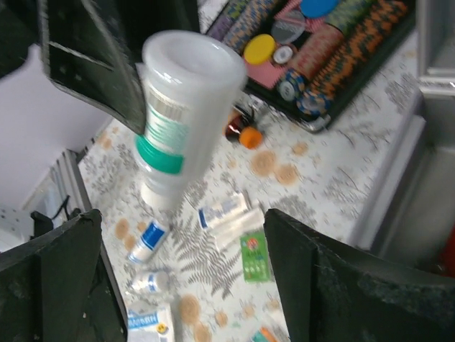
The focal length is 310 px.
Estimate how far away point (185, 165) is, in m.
0.155
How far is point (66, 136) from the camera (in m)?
0.825
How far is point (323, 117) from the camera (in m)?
0.375
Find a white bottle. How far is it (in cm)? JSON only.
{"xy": [195, 78], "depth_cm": 12.2}
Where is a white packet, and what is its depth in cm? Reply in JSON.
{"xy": [151, 320], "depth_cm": 45.5}
